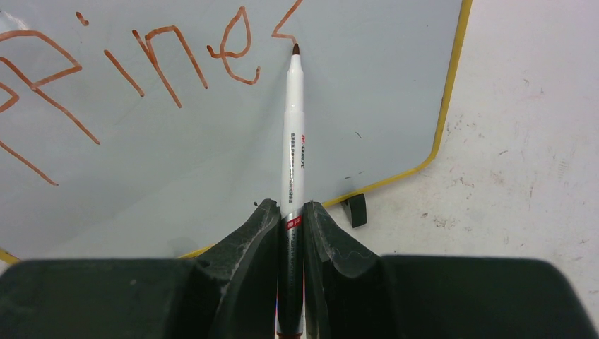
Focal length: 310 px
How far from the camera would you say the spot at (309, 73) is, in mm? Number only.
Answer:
153
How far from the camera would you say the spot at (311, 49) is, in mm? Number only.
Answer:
143
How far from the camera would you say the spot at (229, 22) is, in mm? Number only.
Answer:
123
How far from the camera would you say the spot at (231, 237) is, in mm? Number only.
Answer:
94
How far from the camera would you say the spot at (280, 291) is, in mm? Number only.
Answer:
117
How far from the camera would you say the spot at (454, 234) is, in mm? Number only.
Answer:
258
